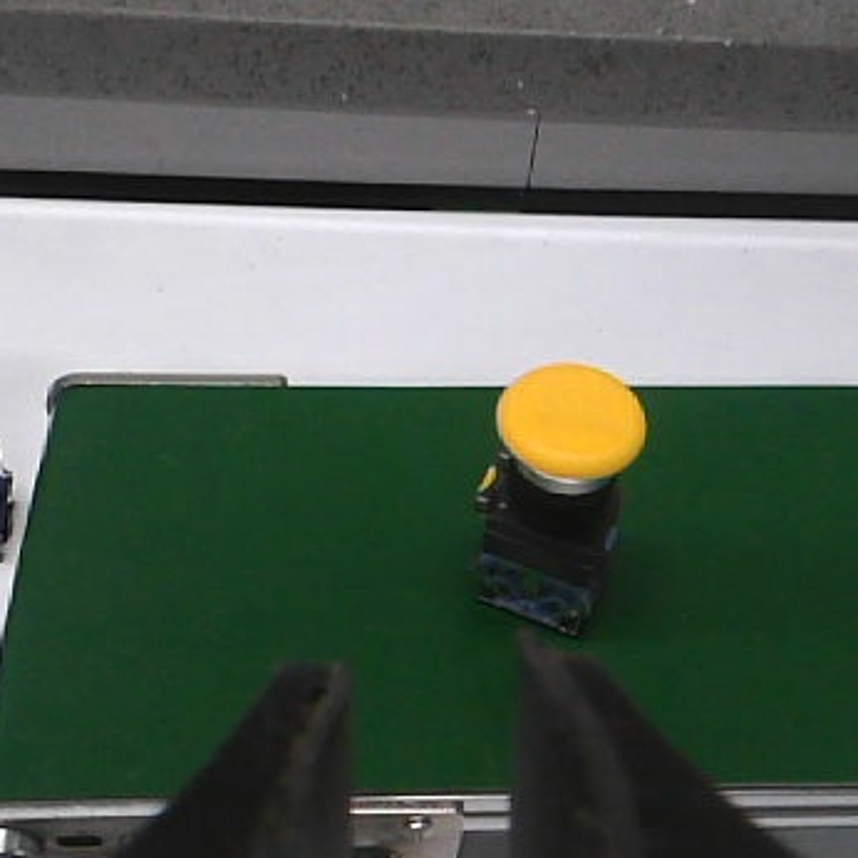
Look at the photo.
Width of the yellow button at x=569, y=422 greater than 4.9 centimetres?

No

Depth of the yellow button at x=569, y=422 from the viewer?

Around 31.1 centimetres

